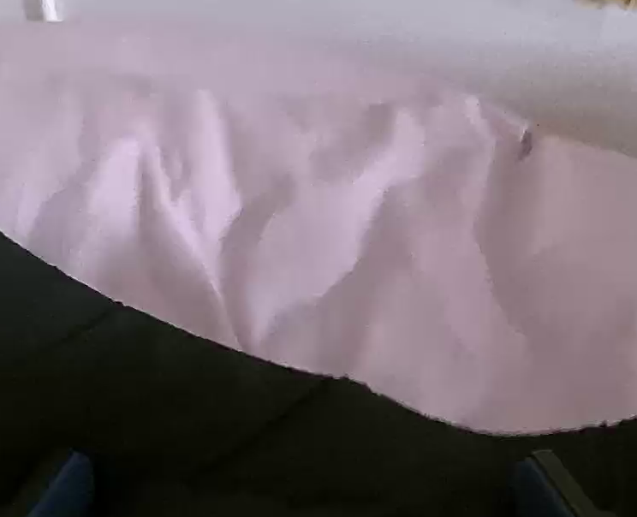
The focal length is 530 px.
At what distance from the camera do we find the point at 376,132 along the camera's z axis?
0.287 m

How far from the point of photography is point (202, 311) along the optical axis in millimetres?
218

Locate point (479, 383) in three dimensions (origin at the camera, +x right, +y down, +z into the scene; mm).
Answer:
(61, 47, 190)

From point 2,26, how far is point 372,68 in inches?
12.70

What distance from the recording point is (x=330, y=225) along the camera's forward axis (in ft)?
0.807

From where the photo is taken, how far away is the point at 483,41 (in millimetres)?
342

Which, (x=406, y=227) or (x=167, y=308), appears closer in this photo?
(x=167, y=308)

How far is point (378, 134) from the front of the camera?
286mm

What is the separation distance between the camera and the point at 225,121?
28.6 centimetres

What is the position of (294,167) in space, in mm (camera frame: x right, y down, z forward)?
(-12, -47, 268)

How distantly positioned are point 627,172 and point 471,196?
3.92 inches

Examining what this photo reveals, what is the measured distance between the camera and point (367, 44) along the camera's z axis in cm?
37.4

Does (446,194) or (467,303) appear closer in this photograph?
(467,303)

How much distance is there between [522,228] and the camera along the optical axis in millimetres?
242

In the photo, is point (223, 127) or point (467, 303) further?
point (223, 127)

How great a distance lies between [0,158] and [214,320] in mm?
160

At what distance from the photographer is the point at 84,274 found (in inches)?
8.95

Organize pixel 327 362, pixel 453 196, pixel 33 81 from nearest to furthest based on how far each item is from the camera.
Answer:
pixel 327 362 → pixel 453 196 → pixel 33 81

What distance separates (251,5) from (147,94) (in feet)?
0.472

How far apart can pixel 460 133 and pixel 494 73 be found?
9.9 centimetres

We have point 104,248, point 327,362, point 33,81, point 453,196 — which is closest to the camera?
point 327,362

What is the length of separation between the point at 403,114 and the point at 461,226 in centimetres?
8.7

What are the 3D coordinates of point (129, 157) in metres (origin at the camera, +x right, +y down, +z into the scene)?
(-0.098, -0.055, 0.261)
